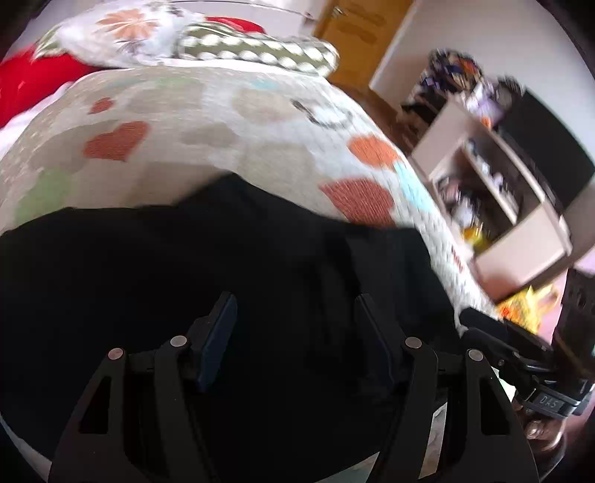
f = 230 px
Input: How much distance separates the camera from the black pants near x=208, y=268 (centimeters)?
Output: approx. 13.9 centimeters
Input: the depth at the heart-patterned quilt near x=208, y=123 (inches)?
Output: approx. 9.6 inches
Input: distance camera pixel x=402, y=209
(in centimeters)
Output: approx. 25.5 centimeters
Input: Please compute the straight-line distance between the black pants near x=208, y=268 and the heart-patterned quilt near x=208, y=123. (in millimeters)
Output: approx. 204 millimeters
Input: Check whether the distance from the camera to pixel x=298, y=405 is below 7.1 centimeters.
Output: no
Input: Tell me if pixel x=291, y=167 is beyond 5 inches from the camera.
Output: yes
